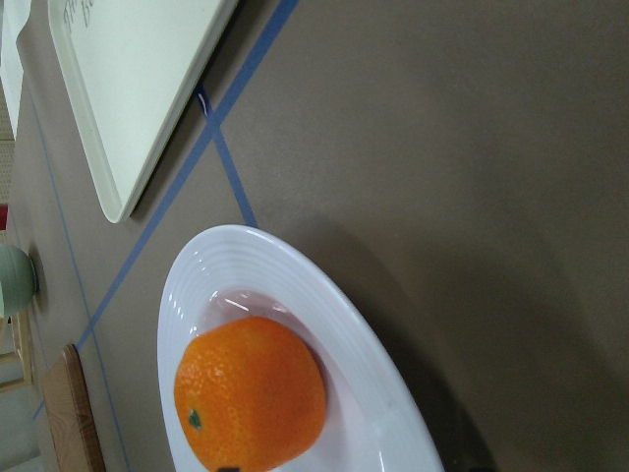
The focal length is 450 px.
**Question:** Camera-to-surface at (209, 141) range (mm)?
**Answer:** 273 millimeters

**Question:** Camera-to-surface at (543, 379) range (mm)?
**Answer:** 139 millimeters

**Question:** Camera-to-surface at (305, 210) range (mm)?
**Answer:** 215 millimeters

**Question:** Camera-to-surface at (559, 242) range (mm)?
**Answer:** 131 millimeters

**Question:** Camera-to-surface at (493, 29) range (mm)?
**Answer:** 137 millimeters

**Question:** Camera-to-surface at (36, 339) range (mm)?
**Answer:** 884 millimeters

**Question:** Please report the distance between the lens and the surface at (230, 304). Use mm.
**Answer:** 226 millimeters

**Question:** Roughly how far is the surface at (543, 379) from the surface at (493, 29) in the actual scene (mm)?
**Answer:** 108 millimeters

